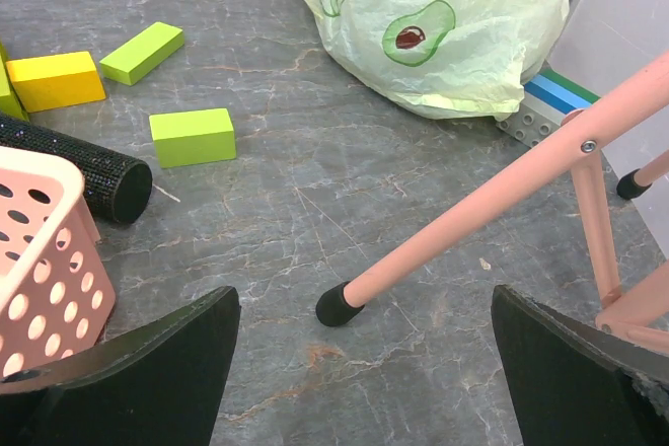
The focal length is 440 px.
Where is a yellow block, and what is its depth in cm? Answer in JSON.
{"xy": [56, 80], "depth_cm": 29.2}
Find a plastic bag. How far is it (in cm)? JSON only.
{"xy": [444, 55], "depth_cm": 31.9}
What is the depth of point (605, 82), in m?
0.452
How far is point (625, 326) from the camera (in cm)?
22.9
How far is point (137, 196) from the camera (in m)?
0.252
